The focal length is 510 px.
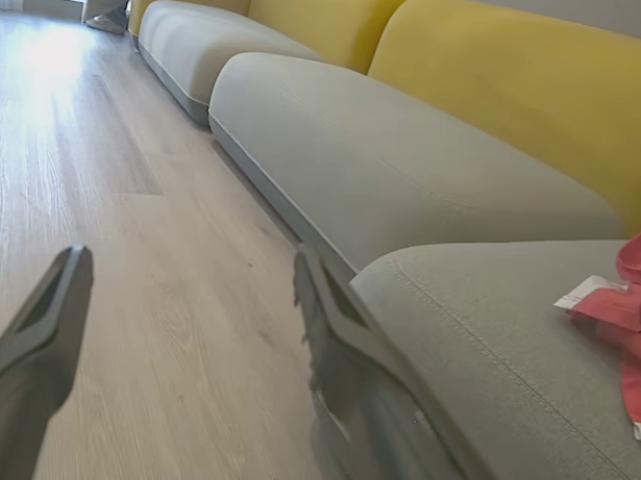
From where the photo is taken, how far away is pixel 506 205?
3.331ft

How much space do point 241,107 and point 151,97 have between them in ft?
2.483

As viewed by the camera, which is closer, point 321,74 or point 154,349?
point 154,349

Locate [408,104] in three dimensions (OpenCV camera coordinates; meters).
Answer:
(0.235, -0.375, 1.466)

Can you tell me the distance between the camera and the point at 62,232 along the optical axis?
1.040 meters

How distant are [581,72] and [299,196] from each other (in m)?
0.744

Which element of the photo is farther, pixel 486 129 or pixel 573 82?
pixel 486 129

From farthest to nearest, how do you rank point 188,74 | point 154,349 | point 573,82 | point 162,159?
point 188,74, point 162,159, point 573,82, point 154,349

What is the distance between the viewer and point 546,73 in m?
1.420

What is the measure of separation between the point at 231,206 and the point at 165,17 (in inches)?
54.50

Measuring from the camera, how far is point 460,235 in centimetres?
96.4

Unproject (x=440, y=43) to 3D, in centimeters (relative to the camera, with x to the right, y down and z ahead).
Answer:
(37.7, -63.4, 170.7)

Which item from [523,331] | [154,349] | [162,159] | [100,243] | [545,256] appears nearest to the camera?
[523,331]

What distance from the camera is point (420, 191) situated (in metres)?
0.993

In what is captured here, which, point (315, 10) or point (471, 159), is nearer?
point (471, 159)

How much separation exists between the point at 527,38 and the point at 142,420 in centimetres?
137.1

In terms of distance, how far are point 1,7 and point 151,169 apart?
7.921 ft

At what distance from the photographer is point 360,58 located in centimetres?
203.9

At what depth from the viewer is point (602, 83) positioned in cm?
130.9

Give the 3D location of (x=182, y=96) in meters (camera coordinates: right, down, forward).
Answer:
(-0.539, -0.572, 1.939)

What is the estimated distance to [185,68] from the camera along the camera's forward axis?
75.62 inches

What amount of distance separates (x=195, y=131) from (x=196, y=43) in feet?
1.163

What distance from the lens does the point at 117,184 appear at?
1.310 meters
